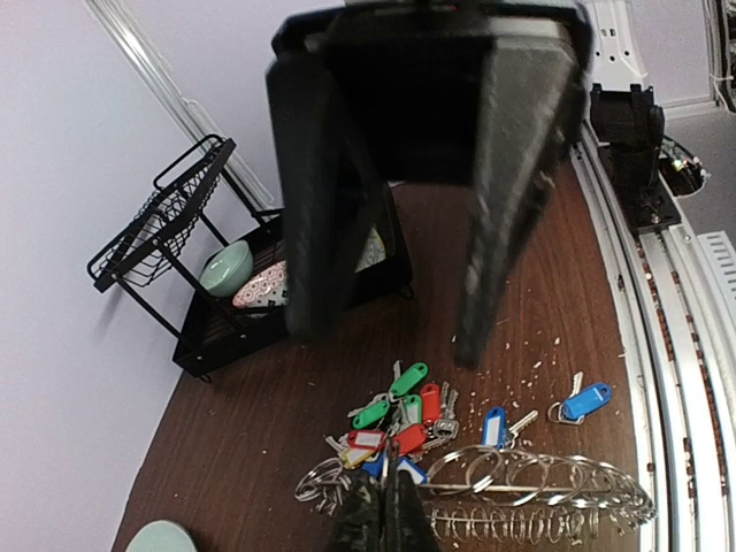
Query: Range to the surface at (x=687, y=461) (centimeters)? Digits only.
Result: 22.3
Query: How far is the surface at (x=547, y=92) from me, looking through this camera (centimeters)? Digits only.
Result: 7.4
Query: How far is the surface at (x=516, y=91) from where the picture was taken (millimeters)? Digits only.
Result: 76
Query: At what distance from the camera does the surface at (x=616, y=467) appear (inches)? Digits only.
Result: 10.0
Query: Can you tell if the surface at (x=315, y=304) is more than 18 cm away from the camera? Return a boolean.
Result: False
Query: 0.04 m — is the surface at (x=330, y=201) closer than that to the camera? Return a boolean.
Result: False
